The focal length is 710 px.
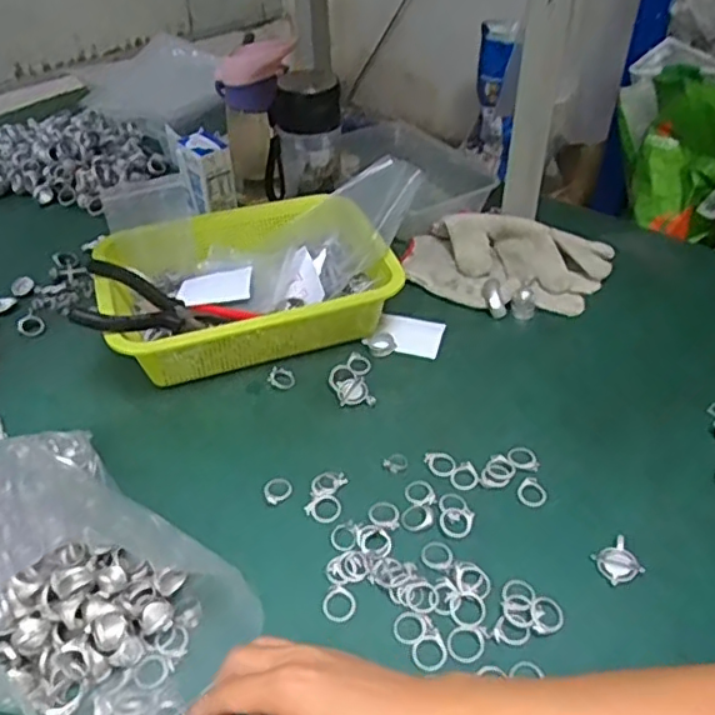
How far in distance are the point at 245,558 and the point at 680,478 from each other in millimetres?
338

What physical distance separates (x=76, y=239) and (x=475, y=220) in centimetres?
46.0

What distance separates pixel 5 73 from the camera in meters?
2.047

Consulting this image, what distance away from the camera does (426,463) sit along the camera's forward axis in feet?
1.865

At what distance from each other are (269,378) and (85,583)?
251 millimetres

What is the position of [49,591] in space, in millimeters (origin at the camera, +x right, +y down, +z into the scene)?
(-191, 146, 440)

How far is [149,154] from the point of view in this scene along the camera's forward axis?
38.23 inches

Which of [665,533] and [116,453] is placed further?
[116,453]

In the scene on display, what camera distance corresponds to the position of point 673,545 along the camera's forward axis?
1.648 ft

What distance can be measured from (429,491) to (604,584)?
5.46 inches

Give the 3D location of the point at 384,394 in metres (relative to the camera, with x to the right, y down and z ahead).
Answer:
(0.024, 0.033, 0.628)

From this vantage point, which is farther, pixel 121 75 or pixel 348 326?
pixel 121 75

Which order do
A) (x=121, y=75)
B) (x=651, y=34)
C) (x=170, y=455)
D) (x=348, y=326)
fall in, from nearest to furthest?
(x=170, y=455)
(x=348, y=326)
(x=121, y=75)
(x=651, y=34)

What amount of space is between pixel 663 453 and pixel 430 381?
0.201 meters

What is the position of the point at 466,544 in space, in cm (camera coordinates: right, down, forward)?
(7.8, 13.4, 50.7)

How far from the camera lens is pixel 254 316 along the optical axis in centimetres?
64.5

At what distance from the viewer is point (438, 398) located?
2.035ft

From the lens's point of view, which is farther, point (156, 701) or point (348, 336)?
point (348, 336)

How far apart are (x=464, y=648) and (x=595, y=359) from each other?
1.086 ft

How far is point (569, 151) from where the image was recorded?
216.8 centimetres

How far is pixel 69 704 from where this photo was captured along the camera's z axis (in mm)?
416

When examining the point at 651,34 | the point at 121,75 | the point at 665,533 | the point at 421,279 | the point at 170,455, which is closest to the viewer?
the point at 665,533

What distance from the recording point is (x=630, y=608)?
466 mm
